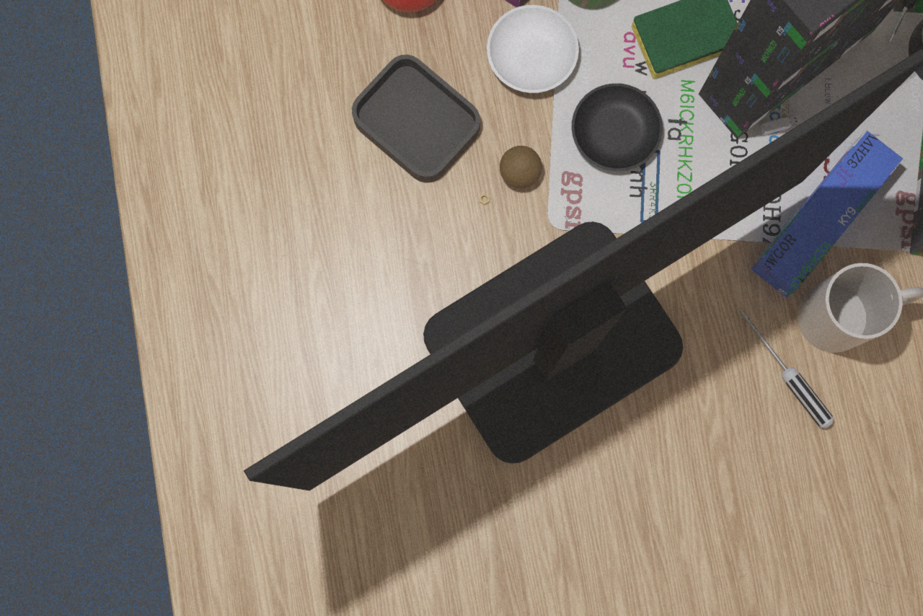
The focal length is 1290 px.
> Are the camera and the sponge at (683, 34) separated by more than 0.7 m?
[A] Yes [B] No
A
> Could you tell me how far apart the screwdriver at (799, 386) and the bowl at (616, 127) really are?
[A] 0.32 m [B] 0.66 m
A
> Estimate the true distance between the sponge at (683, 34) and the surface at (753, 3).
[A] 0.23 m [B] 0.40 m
A
